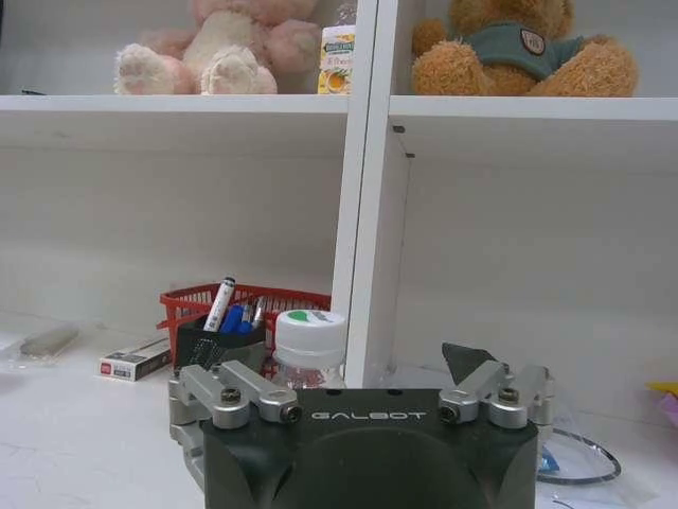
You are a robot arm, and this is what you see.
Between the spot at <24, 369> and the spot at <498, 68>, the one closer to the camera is the spot at <498, 68>.
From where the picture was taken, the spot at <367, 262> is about 39 cm away.
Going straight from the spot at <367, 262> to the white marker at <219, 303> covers 18 cm.
